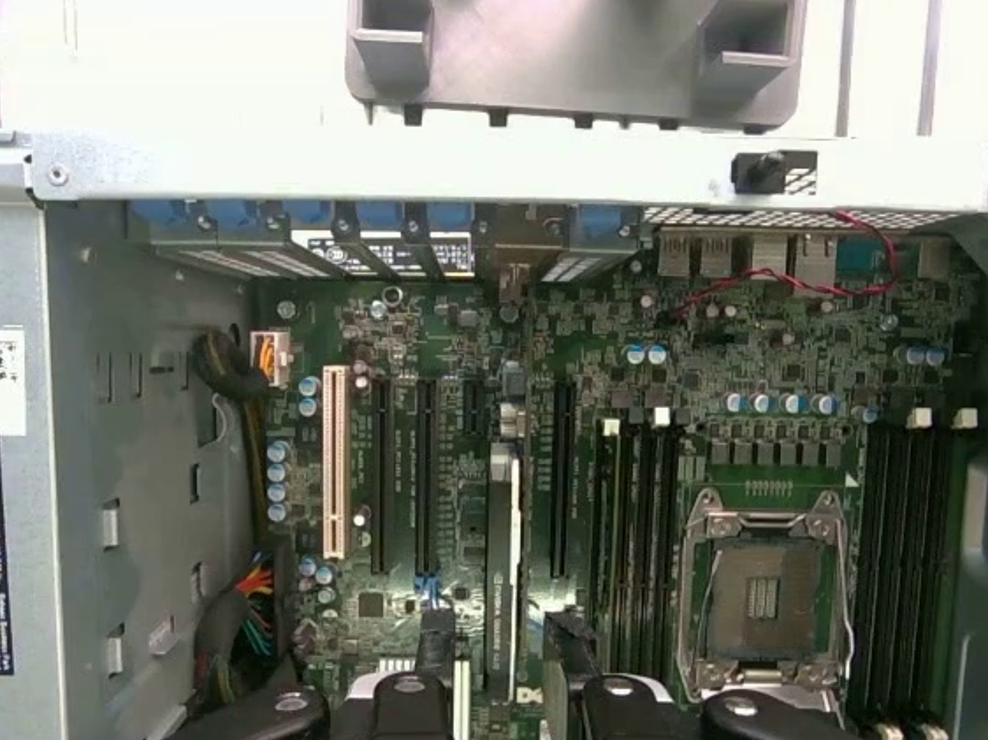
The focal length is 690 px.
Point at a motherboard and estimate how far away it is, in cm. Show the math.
Position in the image: (700, 461)
Endpoints: (297, 562), (956, 493)
Size in the image = sqrt((956 - 297)**2 + (562 - 493)**2) = 663 px
True size ~ 30.4 cm
Depth = focal length * true size / size in the image = 690 * 30.4 / 663 = 31.6 cm
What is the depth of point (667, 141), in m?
0.158
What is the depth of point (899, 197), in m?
0.159
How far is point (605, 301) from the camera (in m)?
0.310
